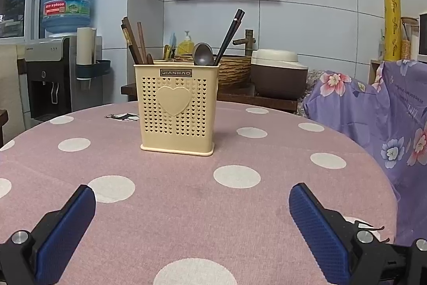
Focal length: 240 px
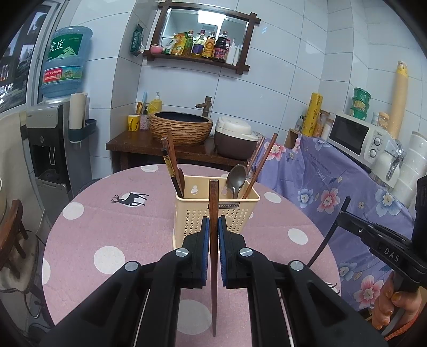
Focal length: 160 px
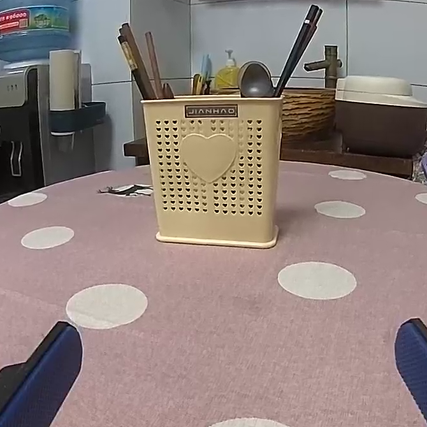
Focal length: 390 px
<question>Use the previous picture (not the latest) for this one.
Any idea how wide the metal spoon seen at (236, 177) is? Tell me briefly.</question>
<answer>It measures about 1.3in.</answer>
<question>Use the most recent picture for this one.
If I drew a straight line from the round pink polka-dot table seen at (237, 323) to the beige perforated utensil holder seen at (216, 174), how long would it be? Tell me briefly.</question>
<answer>They're about 6.4in apart.</answer>
